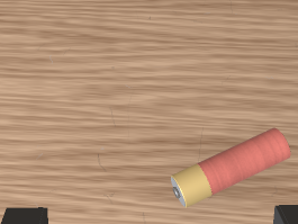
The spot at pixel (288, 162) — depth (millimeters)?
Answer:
It's about 240mm away.
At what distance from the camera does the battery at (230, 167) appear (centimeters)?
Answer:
I'd say 22.4cm.
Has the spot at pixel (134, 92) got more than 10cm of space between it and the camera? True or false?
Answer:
true
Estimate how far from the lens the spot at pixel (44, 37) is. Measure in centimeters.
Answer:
The camera is 26.2cm from the spot at pixel (44, 37).
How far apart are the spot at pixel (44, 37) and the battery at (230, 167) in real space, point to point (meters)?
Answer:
That's roughly 0.110m.
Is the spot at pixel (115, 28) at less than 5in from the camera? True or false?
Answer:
false
